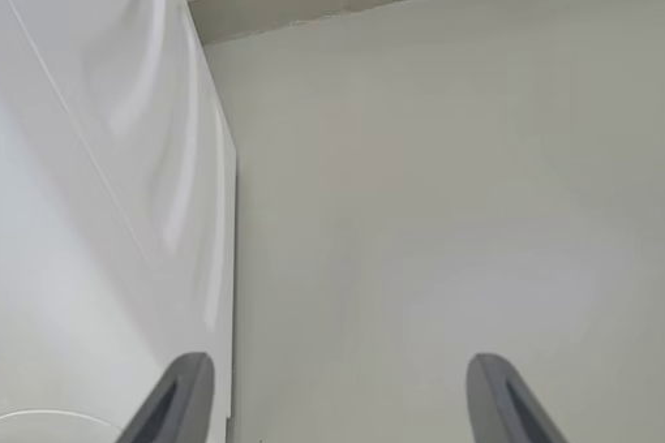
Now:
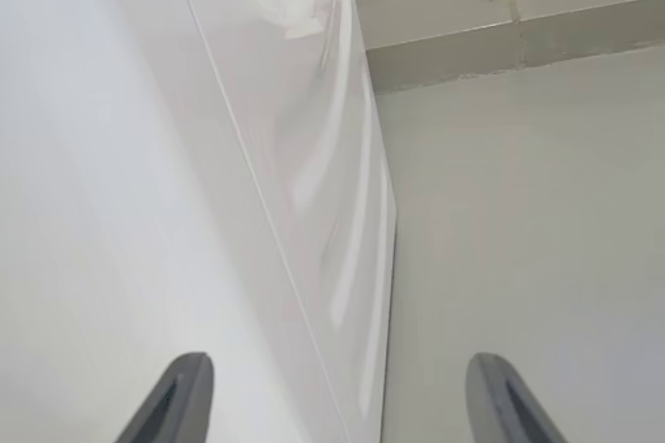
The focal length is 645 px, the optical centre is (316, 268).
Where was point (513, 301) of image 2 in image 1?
[344, 222]
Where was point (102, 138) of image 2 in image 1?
out of view
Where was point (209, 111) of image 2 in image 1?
[10, 40]
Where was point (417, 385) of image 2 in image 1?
[263, 303]
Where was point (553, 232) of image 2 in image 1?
[378, 159]
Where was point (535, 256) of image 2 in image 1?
[362, 181]
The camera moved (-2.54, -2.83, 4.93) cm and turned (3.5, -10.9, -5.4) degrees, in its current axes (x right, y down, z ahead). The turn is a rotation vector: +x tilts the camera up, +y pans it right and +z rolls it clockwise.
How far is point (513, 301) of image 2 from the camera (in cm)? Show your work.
Match in image 1: (344, 222)
Lens distortion: small
With the camera's turn undone = (344, 222) rotated by (-3.5, 10.9, 5.4) degrees = (472, 270)
Parallax in x = 472 - 513 = -41 px
Pixels from centre = 472 - 316 = 156 px
Depth = (focal length * move right - pixels from centre * move ahead) / parallax = (645 * (-2.54) - 156 * 4.93) / (-41) = (-1638.3 - 769.08) / (-41) = -2407.38 / (-41) = 58.7 cm
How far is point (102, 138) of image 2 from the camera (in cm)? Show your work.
Match in image 1: out of view, so can't triangulate
Depth ≈ 20.9 cm
